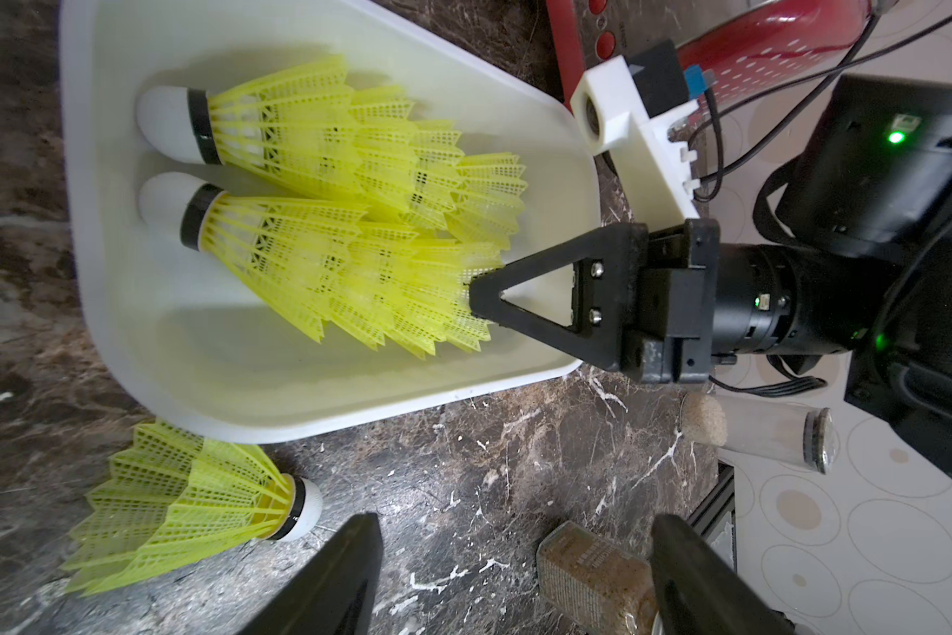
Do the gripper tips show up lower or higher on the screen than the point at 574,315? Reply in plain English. In the picture, the gripper tips appear lower than the point at 574,315.
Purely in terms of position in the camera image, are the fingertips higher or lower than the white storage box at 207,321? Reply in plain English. The fingertips are lower in the camera image.
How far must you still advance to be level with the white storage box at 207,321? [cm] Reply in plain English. Projected onto the approach axis, the distance from the fingertips to the white storage box at 207,321 comes to 8.4 cm.
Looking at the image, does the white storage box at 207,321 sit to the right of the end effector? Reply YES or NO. NO
